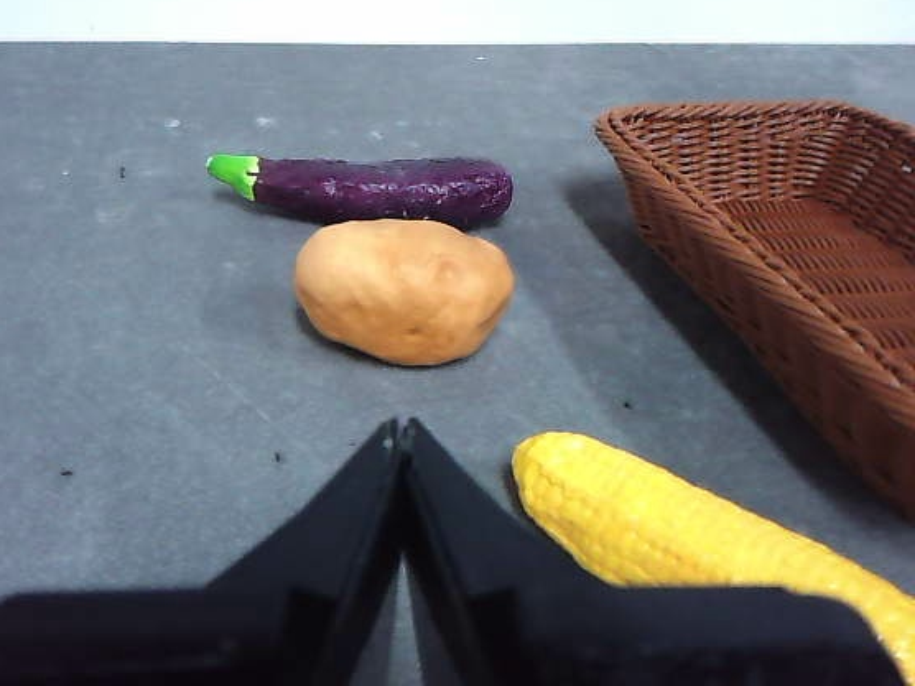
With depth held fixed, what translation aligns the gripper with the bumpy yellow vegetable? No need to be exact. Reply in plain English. Needs 3in right and 3in down to point at the bumpy yellow vegetable.
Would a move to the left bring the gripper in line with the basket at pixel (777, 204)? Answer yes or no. No
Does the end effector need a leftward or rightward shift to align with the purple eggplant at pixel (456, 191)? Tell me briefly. Easy: right.
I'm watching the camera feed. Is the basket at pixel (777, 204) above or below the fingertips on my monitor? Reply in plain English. In the picture, the basket at pixel (777, 204) is above the fingertips.
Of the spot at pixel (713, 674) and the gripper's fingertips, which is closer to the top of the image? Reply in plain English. The gripper's fingertips are closer to the top edge than the spot at pixel (713, 674).
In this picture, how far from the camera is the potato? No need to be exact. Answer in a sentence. It's 12in away.
